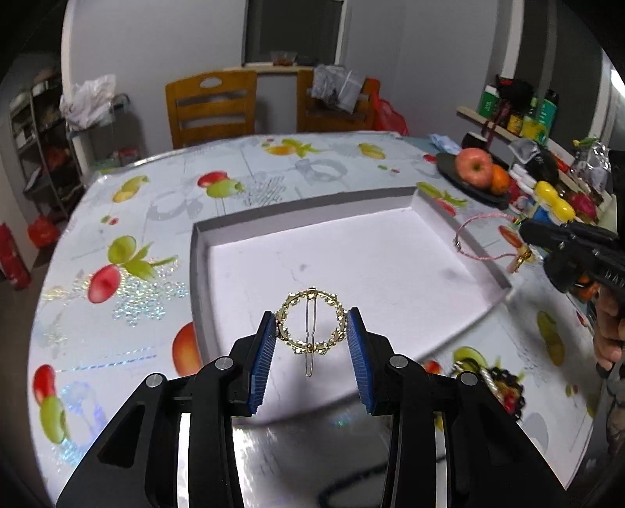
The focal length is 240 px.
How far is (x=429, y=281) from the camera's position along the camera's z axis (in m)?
0.240

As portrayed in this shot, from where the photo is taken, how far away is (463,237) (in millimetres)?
257

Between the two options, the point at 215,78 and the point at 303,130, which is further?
the point at 303,130

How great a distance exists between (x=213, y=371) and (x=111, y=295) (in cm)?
21.5

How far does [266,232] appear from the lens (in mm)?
263

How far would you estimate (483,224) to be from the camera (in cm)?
34.6

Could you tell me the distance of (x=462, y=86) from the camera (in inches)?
28.58

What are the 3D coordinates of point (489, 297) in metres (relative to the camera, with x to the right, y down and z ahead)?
(0.207, 0.046, 0.224)

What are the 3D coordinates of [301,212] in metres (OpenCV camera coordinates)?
(-0.013, -0.051, 0.265)

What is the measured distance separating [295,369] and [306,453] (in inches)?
2.65

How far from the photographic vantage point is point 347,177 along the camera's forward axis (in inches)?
15.09

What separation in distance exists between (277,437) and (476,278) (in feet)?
0.881

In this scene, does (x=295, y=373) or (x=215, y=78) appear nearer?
(x=295, y=373)

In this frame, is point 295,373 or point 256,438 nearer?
point 256,438

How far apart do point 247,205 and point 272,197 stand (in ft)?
0.128

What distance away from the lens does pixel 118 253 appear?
0.226m

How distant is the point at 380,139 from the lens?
55.1cm

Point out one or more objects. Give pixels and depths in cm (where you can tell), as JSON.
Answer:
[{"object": "hanging bracelet", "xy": [475, 238]}, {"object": "gold ring-shaped hair clip", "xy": [311, 329]}, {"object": "grey tray", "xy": [197, 250], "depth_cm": 21.3}, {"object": "fruit-print tablecloth", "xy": [129, 274], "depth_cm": 20.9}]
